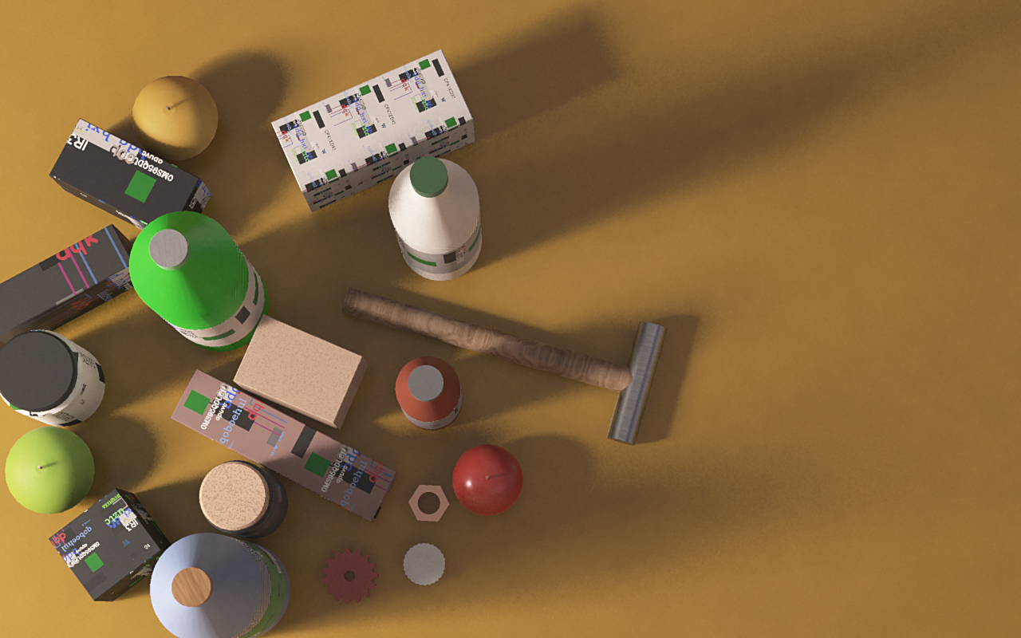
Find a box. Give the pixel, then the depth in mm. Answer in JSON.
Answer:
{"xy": [375, 130], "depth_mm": 1904}

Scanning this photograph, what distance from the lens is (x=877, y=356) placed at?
1973 millimetres

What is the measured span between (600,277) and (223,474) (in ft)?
1.329

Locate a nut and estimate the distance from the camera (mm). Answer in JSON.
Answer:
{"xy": [418, 496], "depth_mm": 1939}

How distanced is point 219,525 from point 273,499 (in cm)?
5.5

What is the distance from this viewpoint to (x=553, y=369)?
6.400 ft

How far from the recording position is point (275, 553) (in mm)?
1949

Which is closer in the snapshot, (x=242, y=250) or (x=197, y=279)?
(x=197, y=279)

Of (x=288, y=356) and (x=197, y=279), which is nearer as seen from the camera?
(x=197, y=279)

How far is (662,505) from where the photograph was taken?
1.955 metres

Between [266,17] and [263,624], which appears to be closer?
[263,624]

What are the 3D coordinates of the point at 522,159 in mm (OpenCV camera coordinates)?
(11, -148, 1997)

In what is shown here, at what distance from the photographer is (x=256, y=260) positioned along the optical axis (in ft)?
6.511

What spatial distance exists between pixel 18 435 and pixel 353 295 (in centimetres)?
33.2

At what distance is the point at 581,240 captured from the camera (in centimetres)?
198.7

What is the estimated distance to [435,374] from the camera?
1819 millimetres

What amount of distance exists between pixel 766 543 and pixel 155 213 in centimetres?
62.4

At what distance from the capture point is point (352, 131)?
1.904 metres

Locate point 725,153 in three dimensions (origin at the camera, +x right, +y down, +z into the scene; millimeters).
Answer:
(200, -154, 1998)
